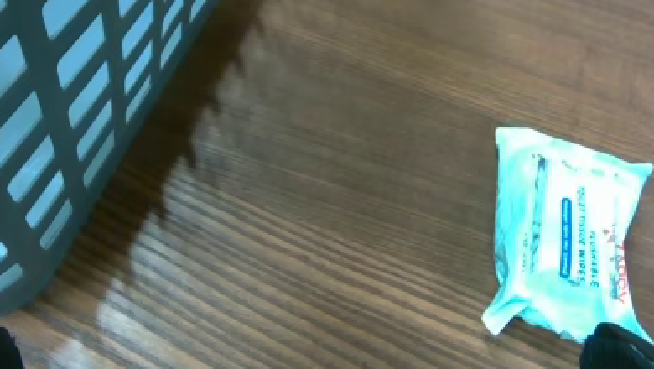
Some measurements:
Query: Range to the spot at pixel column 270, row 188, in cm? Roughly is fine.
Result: 30
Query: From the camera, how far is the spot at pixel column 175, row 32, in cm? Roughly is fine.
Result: 27
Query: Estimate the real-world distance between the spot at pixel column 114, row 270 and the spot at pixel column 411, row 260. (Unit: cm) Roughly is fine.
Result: 15
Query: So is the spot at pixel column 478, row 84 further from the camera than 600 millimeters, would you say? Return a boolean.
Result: false
